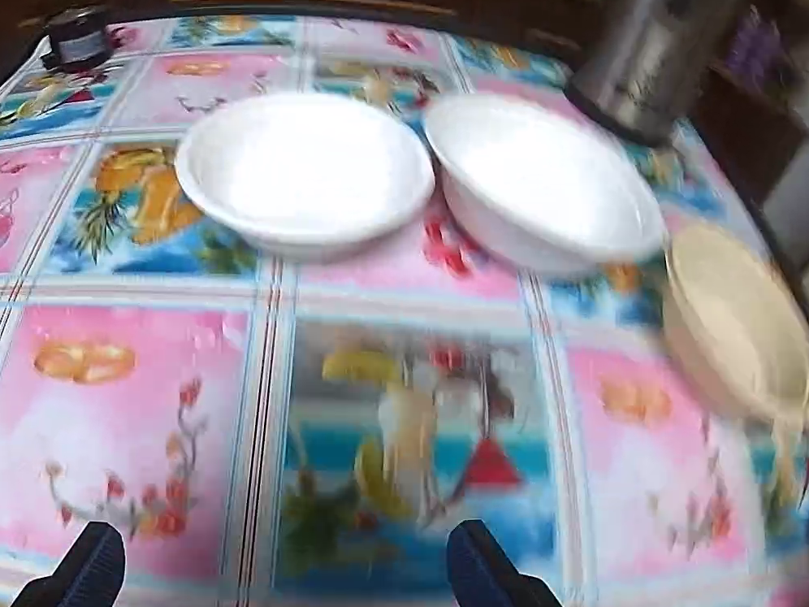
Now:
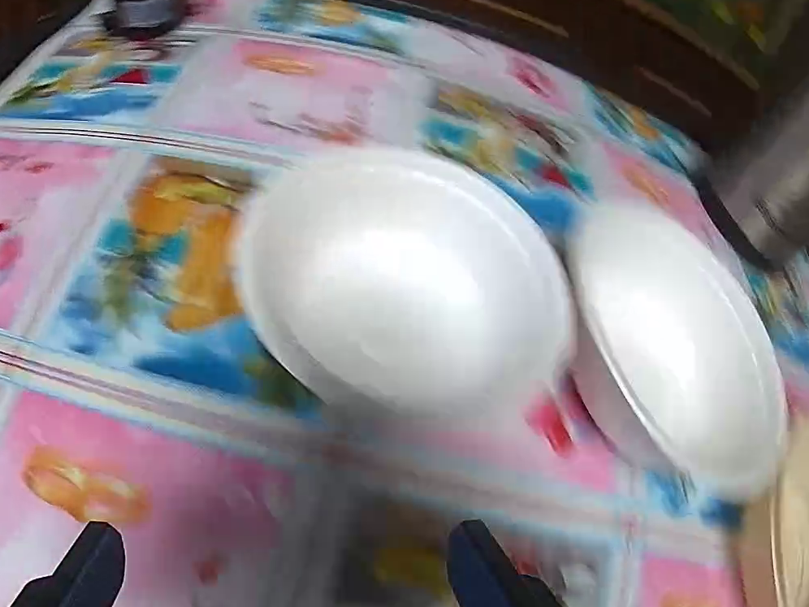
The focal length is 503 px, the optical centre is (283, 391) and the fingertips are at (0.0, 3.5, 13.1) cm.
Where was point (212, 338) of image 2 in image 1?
[169, 244]
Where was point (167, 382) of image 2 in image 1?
[140, 274]
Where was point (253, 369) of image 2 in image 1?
[203, 256]
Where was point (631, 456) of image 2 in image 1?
[525, 265]
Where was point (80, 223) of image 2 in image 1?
[56, 196]
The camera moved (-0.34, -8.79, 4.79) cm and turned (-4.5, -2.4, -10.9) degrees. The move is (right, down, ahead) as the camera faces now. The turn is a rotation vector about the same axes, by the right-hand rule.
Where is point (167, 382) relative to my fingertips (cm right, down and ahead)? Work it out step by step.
Same point in image 1: (140, 274)
Lens distortion: small
Corrected for the turn = (140, 274) rotated by (4.5, 2.4, 10.9) degrees = (188, 210)
Shift in y = 210 - 382 = -172 px
Pixels from centre = 210 - 391 = -181 px
Depth = (focal length · move down - pixels from centre · move ahead) / shift = (503 · (-8.79) - (-181) · 4.79) / (-172) = (-4421.37 - (-866.99)) / (-172) = -3554.38 / (-172) = 20.7 cm
Right of the camera = (x - centre x) · depth / focal length = (167 - 283) · 20.7 / 503 = -4.8 cm
Down from the camera = (y - centre y) · depth / focal length = (382 - 391) · 20.7 / 503 = -0.4 cm
Offset = (right, down, depth) - fingertips = (-4.8, -0.4, 20.7) - (0.0, 3.5, 13.1) = (-4.8, -3.9, 7.6) cm
Would the fingertips close on that exact spot? no
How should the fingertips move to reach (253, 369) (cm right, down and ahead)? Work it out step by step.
Same point in image 1: (203, 256)
Lens distortion: small
Corrected for the turn = (203, 256) rotated by (4.5, 2.4, 10.9) degrees = (254, 203)
Shift in y = 203 - 369 = -166 px
Pixels from centre = 203 - 391 = -188 px
Depth = (focal length · move down - pixels from centre · move ahead) / shift = (503 · (-8.79) - (-188) · 4.79) / (-166) = (-4421.37 - (-900.52)) / (-166) = -3520.85 / (-166) = 21.2 cm
Right of the camera = (x - centre x) · depth / focal length = (253 - 283) · 21.2 / 503 = -1.3 cm
Down from the camera = (y - centre y) · depth / focal length = (369 - 391) · 21.2 / 503 = -0.9 cm
Offset = (right, down, depth) - fingertips = (-1.3, -0.9, 21.2) - (0.0, 3.5, 13.1) = (-1.3, -4.4, 8.1) cm
Would the fingertips close on that exact spot? no
